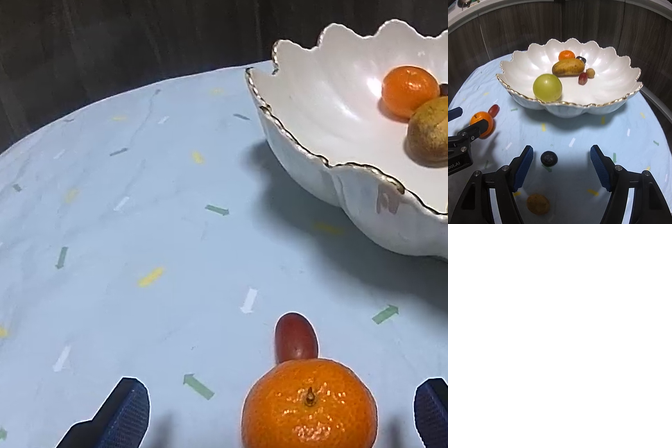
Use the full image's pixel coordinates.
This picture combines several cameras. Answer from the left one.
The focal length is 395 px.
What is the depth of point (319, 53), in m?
0.27
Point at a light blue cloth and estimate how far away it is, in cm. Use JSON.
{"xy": [81, 252], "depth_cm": 20.9}
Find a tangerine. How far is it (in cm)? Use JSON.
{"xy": [309, 425], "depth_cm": 11.2}
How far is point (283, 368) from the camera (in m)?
0.13
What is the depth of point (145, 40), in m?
0.43
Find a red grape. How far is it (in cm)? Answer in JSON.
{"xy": [296, 337], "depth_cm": 15.8}
